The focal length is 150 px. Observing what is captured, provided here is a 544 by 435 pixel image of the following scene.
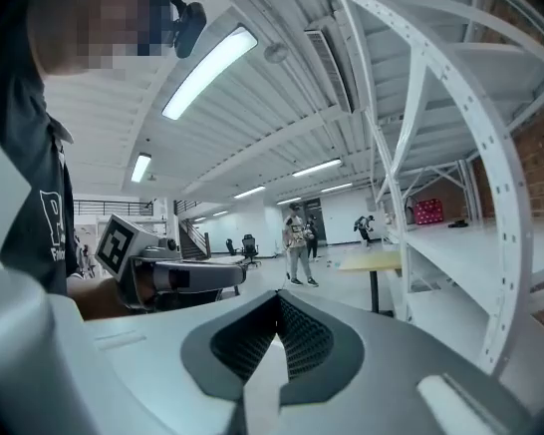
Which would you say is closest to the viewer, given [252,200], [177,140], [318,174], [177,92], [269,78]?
[177,92]

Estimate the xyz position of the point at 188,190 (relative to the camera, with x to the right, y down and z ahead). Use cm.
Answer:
(-260.2, -85.5, 439.1)

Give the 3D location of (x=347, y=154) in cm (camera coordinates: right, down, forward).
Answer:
(199.7, -170.1, 360.4)

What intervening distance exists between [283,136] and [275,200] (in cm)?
362.2

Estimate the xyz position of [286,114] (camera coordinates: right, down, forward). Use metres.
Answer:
(0.213, -1.610, 2.089)

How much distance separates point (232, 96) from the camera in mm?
1624

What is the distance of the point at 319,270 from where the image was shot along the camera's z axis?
3730 millimetres

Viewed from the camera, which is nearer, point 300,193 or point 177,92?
point 177,92

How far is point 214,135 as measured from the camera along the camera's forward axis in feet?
7.757

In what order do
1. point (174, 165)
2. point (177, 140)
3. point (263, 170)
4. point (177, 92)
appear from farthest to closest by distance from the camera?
point (263, 170)
point (174, 165)
point (177, 140)
point (177, 92)

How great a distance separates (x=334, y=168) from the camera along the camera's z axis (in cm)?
450.0

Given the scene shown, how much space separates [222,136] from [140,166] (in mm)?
1532

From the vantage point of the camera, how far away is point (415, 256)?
2.796 feet

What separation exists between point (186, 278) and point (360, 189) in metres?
6.571

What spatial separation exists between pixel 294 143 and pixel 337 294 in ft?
9.811

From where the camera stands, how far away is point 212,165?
3409 mm

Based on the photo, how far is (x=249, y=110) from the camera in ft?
6.308

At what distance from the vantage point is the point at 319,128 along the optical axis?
249.3 centimetres

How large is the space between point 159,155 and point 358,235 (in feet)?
22.946

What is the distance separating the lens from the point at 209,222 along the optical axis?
260.10 inches

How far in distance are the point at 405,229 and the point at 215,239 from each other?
22.462ft

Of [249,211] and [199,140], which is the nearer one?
[199,140]

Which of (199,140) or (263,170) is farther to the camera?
(263,170)
